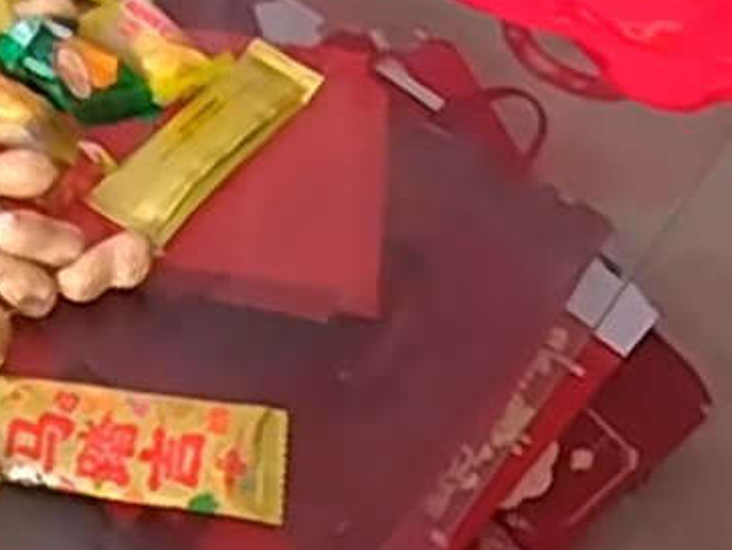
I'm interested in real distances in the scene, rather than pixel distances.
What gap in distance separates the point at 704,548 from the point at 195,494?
0.647m

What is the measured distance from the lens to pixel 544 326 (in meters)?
0.965

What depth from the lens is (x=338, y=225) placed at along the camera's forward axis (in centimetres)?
89.2

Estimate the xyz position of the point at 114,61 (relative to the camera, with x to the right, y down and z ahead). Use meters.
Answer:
(-0.088, -0.075, 0.468)

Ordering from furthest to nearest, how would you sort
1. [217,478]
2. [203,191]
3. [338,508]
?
[338,508] → [203,191] → [217,478]

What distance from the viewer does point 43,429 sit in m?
0.381

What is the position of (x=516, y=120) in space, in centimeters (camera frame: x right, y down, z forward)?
(12.1, -12.7, 113.8)

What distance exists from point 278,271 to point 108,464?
477 millimetres

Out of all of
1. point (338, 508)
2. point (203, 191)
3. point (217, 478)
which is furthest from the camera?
point (338, 508)

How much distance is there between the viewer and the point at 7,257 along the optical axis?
1.345 ft

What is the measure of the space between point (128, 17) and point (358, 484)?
0.435 meters

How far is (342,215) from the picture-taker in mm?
895

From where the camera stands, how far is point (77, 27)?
0.496m

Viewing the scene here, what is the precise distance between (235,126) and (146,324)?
0.351m

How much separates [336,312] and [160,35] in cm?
40.3

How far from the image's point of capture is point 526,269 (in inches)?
38.24

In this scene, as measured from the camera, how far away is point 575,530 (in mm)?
930

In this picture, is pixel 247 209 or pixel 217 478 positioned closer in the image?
pixel 217 478

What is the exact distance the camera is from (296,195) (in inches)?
34.48

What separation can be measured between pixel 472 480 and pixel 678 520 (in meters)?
0.154

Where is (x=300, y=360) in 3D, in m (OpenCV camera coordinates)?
(-0.042, 0.054, 0.856)
